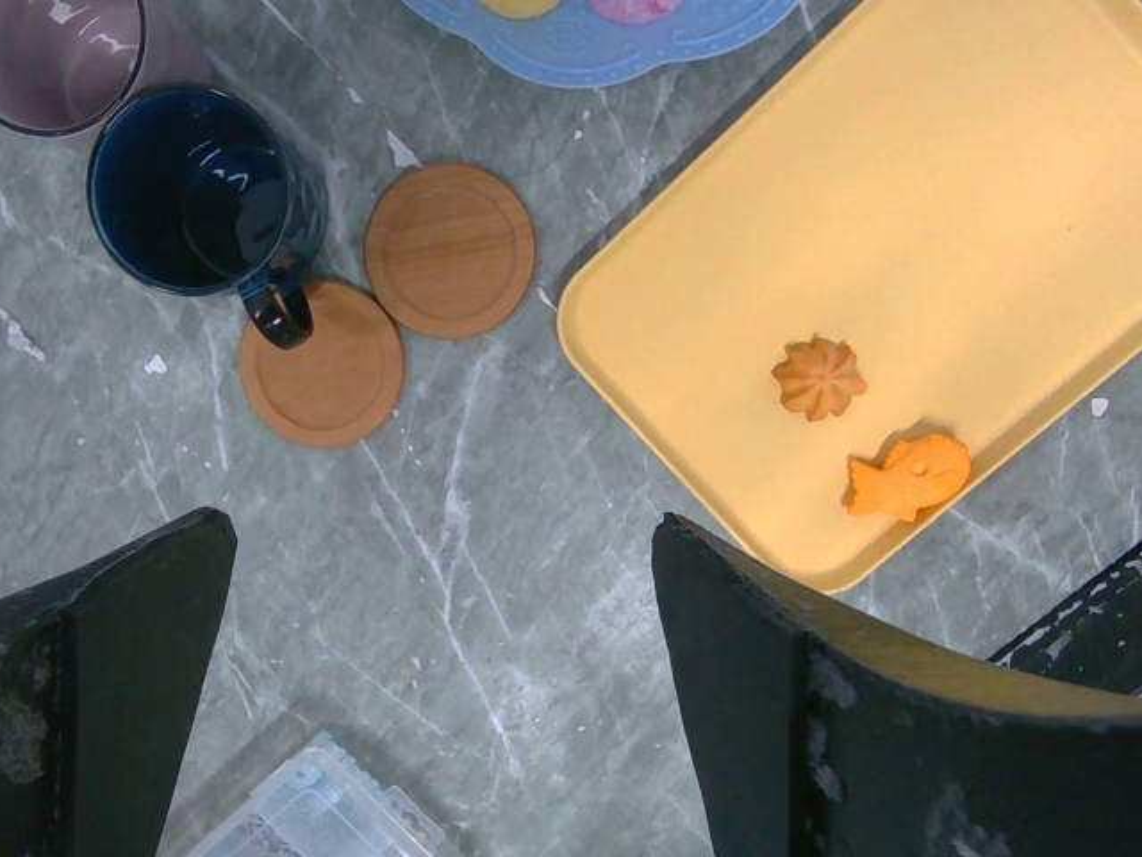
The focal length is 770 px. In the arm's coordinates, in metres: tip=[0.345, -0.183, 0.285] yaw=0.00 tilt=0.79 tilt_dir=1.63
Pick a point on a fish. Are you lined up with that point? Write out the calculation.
Fish: at (919, 477)
Spot straight below the gripper: (490, 418)
Offset right in the picture ≈ 0.221 m
Offset up in the picture ≈ -0.026 m
Picture right, in the arm's axes = (cos(yaw), sin(yaw)) = (cos(0.00), sin(0.00)) = (1.000, 0.000)
Picture up, in the arm's axes = (-sin(yaw), cos(yaw)) = (0.000, 1.000)
Move = offset right · picture right + offset up · picture up = 0.221 · (1.000, 0.000) + (-0.026) · (0.000, 1.000) = (0.221, -0.026) m
Target = tip + move = (0.345, -0.183) + (0.221, -0.026) = (0.566, -0.209) m
Length of the move = √(0.221² + (-0.026)²) = 0.223 m
Lined up (within 0.02 m)? 0.223 ≥ 0.02, so no
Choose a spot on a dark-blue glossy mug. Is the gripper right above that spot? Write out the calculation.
Dark-blue glossy mug: at (206, 191)
Spot straight below the gripper: (490, 418)
Offset right in the picture ≈ -0.151 m
Offset up in the picture ≈ 0.119 m
Picture right, in the arm's axes = (cos(yaw), sin(yaw)) = (cos(0.00), sin(0.00)) = (1.000, 0.000)
Picture up, in the arm's axes = (-sin(yaw), cos(yaw)) = (0.000, 1.000)
Move = offset right · picture right + offset up · picture up = -0.151 · (1.000, 0.000) + 0.119 · (0.000, 1.000) = (-0.151, 0.119) m
Target = tip + move = (0.345, -0.183) + (-0.151, 0.119) = (0.194, -0.064) m
Length of the move = √((-0.151)² + 0.119²) = 0.192 m
Lined up (within 0.02 m)? 0.192 ≥ 0.02, so no
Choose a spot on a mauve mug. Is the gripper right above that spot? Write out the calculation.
Mauve mug: at (47, 61)
Spot straight below the gripper: (490, 418)
Offset right in the picture ≈ -0.220 m
Offset up in the picture ≈ 0.177 m
Picture right, in the arm's axes = (cos(yaw), sin(yaw)) = (cos(0.00), sin(0.00)) = (1.000, 0.000)
Picture up, in the arm's axes = (-sin(yaw), cos(yaw)) = (0.000, 1.000)
Move = offset right · picture right + offset up · picture up = -0.220 · (1.000, 0.000) + 0.177 · (0.000, 1.000) = (-0.220, 0.177) m
Target = tip + move = (0.345, -0.183) + (-0.220, 0.177) = (0.125, -0.006) m
Length of the move = √((-0.220)² + 0.177²) = 0.282 m
Lined up (within 0.02 m)? 0.282 ≥ 0.02, so no
